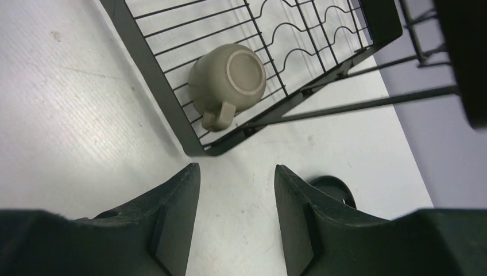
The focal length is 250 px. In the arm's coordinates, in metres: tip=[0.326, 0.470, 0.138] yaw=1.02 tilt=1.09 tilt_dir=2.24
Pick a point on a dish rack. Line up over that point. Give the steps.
Dish rack: at (161, 41)
Where the gripper would land: (170, 167)
Gap right in the picture ≈ -0.017 m
Gap up in the picture ≈ 0.126 m
Picture right, in the arm's axes = (cos(yaw), sin(yaw)) = (cos(1.02), sin(1.02)) = (0.523, 0.852)
Picture up, in the arm's axes = (-sin(yaw), cos(yaw)) = (-0.852, 0.523)
Move = gap right × picture right + gap up × picture up = -0.017 × (0.523, 0.852) + 0.126 × (-0.852, 0.523) = (-0.116, 0.051) m
New position = tip + move = (0.326, 0.470) + (-0.116, 0.051) = (0.210, 0.521) m
Length of the move = √((-0.116)² + 0.051²) = 0.127 m
Lined up before the move (within 0.02 m)? 0.127 ≥ 0.02, so no
